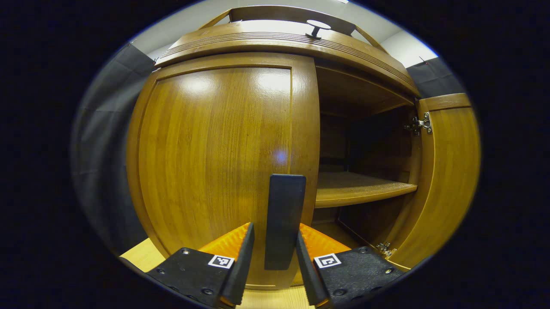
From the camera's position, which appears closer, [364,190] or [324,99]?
[364,190]

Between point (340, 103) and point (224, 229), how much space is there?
39.4 cm

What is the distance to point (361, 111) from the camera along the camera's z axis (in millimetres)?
334

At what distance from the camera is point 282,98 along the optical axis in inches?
5.68

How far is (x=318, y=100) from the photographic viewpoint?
0.147m

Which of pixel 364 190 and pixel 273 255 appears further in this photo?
pixel 364 190

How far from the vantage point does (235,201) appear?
0.471 ft

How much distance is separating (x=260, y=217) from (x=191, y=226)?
0.325ft

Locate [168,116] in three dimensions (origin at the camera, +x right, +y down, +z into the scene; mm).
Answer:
(-135, -58, 131)

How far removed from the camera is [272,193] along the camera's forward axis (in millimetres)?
105

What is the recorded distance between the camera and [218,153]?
0.141 m

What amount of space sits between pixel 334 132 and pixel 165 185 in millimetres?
512

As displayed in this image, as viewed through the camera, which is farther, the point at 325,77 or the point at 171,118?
the point at 325,77

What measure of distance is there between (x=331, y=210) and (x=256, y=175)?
51.5 cm

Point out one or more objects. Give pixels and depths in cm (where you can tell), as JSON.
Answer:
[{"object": "drawer knob", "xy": [317, 26]}, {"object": "bare shelf", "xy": [361, 189], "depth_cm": 19.7}]

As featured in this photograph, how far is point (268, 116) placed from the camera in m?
0.144

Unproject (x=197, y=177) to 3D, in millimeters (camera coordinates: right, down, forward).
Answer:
(-87, 27, 138)

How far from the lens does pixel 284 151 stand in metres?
0.147
